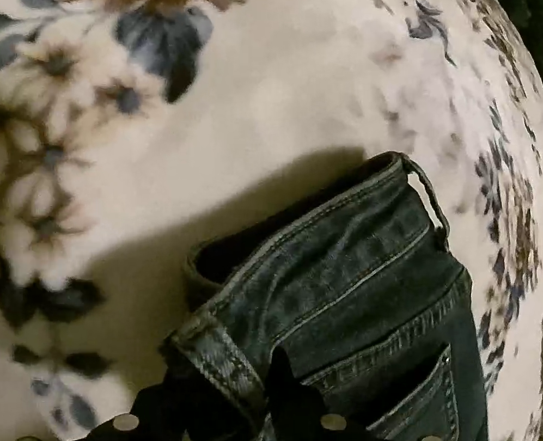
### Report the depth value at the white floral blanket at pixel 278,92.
15.5 cm

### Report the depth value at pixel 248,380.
8.8 cm

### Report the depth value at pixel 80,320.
11.0 cm

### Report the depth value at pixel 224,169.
14.1 cm

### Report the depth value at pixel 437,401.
13.3 cm

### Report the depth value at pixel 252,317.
9.6 cm

